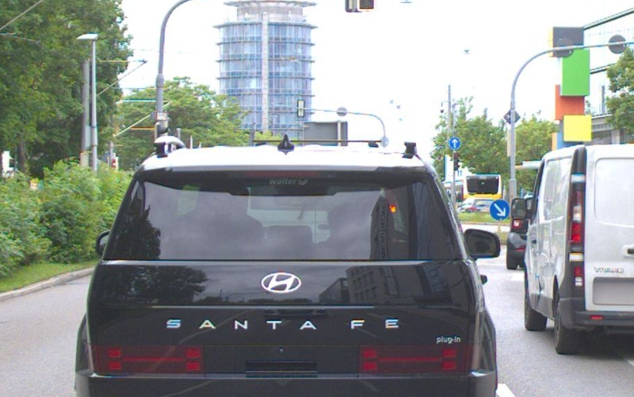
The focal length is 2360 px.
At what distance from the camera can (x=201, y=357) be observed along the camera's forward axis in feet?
31.3

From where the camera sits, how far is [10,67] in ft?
238

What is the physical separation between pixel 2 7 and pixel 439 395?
63623 mm

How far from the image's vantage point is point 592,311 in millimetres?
20626

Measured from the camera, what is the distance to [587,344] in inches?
833

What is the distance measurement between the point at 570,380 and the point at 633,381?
54 centimetres

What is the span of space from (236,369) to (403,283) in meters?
0.75

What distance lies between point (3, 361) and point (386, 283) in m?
12.1

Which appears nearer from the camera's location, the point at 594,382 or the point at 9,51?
the point at 594,382

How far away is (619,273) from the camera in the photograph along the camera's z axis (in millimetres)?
20635

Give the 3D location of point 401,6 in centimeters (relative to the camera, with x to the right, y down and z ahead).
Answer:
(191, -433, 5382)

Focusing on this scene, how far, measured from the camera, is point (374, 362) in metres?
9.55

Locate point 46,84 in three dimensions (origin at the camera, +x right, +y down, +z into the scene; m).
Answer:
(-8.93, -3.73, 78.46)

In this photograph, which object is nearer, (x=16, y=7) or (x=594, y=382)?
(x=594, y=382)

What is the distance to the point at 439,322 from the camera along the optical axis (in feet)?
31.3

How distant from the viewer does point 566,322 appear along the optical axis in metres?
24.8

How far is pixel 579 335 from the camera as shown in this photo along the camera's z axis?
21551 mm

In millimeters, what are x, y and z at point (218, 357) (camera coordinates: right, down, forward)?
(-400, 638, 9601)

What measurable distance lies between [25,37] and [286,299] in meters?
60.8

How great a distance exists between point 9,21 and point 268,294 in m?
61.4
